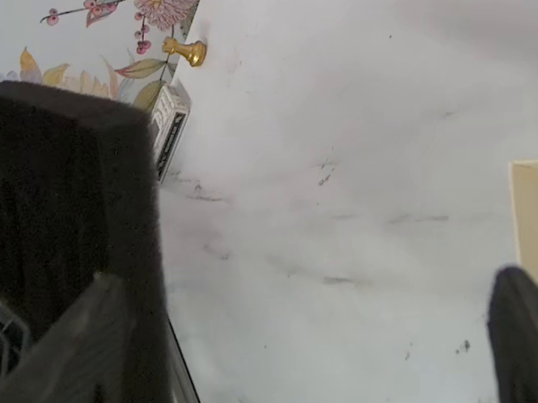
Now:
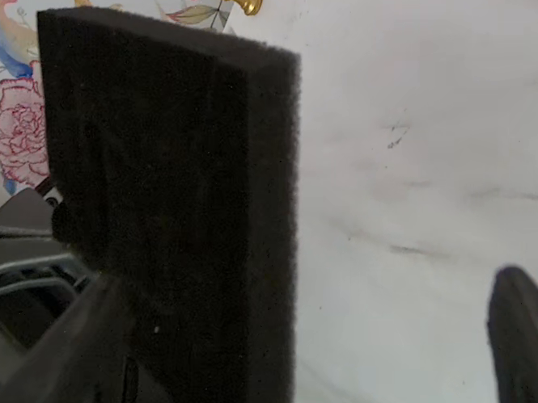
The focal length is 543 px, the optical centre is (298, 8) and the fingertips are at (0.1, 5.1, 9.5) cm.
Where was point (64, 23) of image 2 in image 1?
out of view
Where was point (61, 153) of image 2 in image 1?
out of view
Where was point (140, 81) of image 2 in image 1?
[38, 143]
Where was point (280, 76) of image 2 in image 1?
[134, 132]
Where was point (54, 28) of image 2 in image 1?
out of view
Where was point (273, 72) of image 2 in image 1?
[125, 129]
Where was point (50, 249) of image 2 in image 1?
out of view
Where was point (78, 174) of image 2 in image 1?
[0, 230]
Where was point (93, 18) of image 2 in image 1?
[9, 99]
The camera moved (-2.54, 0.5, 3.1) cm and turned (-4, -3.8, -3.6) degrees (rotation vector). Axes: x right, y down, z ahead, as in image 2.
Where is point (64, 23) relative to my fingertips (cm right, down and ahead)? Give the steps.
Match in image 1: out of view, so can't triangulate
Depth ≈ 12.7 cm
Right of the camera = (x − centre x) × depth ÷ focal length = (64 − 298) × 12.7 ÷ 543 = -5.5 cm
Down from the camera = (y − centre y) × depth ÷ focal length = (23 − 8) × 12.7 ÷ 543 = 0.4 cm
From the fingertips = (right, down, depth) − fingertips = (-5.5, 0.4, 12.7) − (0.1, 5.1, 9.5) = (-5.6, -4.7, 3.2) cm
Would the fingertips close on that exact spot? no
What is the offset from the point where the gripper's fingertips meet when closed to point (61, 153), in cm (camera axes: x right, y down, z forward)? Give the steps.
Match in image 1: out of view, so can't triangulate
Depth ≈ 13.4 cm
Right of the camera ≈ -5.8 cm
Down from the camera ≈ 3.3 cm
From the fingertips = (right, down, depth) − fingertips = (-5.8, 3.3, 13.4) − (0.1, 5.1, 9.5) = (-5.9, -1.8, 3.9) cm
Would the fingertips close on that exact spot? no
